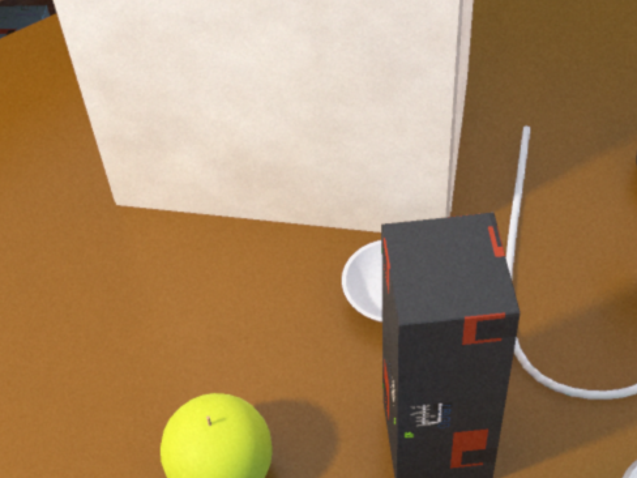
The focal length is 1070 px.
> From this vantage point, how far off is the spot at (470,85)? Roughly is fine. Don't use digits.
one hundred five centimetres
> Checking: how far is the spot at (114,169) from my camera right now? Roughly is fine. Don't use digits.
ninety-four centimetres
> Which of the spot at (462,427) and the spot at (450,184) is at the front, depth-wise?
the spot at (462,427)
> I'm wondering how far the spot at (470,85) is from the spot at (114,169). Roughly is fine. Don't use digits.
thirty-six centimetres
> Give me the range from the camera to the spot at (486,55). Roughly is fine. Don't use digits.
one hundred eight centimetres
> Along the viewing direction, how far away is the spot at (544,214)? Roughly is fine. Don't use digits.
ninety-five centimetres
